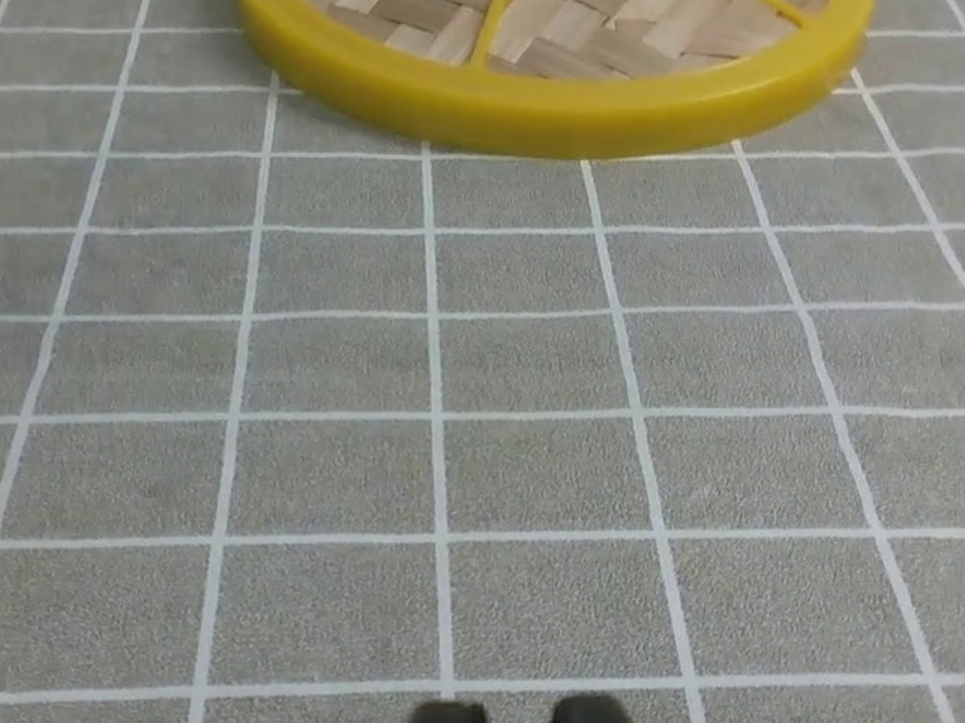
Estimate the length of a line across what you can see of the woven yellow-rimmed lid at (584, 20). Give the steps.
Real span ≈ 20.8 cm
Opposite edges: (245, 20), (866, 20)
Span in the image = 866 − 245 = 621 px
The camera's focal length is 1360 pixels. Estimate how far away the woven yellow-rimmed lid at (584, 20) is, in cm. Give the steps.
Depth = focal length × real span / span in the image = 1360 × 20.8 / 621 = 45.6 cm
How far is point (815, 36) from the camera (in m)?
0.44
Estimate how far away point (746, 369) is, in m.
0.34
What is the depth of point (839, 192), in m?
0.41
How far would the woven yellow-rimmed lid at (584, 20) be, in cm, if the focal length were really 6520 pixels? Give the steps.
Depth = focal length × real span / span in the image = 6520 × 20.8 / 621 = 218.4 cm
